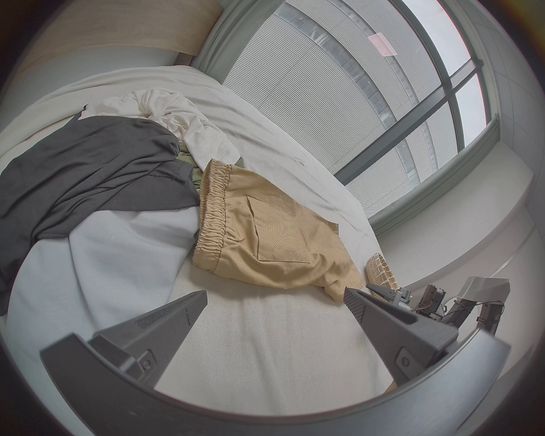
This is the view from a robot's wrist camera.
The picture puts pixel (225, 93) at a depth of 0.63 m.
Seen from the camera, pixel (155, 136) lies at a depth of 0.16 m.
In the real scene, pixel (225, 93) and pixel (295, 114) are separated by 0.59 m, point to point.
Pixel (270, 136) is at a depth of 0.65 m.
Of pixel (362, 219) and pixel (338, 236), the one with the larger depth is pixel (362, 219).
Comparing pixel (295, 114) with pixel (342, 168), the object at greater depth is pixel (342, 168).
